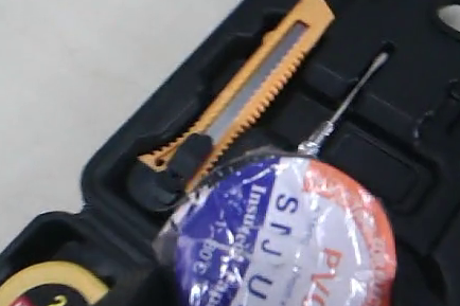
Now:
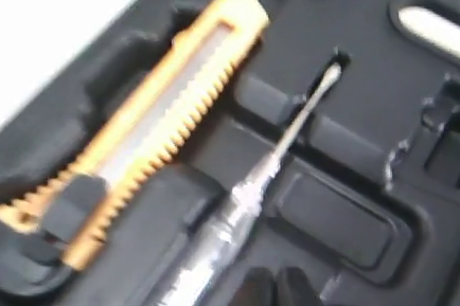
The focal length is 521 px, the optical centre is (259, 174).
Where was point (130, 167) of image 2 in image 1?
[228, 129]
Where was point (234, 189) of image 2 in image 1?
[300, 145]
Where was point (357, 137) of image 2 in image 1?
[393, 107]
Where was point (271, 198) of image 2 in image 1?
[326, 151]
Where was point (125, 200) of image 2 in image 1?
[224, 151]
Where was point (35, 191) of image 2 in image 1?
[167, 145]
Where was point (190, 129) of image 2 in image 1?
[270, 101]
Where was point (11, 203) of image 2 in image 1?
[152, 153]
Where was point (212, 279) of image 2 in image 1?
hidden
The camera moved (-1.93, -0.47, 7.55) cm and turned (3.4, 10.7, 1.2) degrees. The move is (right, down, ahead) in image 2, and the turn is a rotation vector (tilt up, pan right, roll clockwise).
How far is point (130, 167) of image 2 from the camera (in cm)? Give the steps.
In image 1: (228, 129)
Lens distortion: small
With the camera's turn undone = (228, 129) rotated by (-3.4, -10.7, -1.2) degrees = (128, 161)
Shift in y = 161 - 167 = -6 px, too small to triangulate
Depth ≈ 18.1 cm
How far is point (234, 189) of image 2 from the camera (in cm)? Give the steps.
In image 1: (300, 145)
Lens distortion: small
With the camera's turn undone = (300, 145) rotated by (-3.4, -10.7, -1.2) degrees = (202, 176)
Shift in x = 202 - 234 = -32 px
Pixels from centre = 202 - 259 = -57 px
Depth = (focal length * move right - pixels from centre * move ahead) / shift = (521 * (-1.93) - (-57) * 7.55) / (-32) = (-1005.53 - (-430.35)) / (-32) = -575.18 / (-32) = 18.0 cm
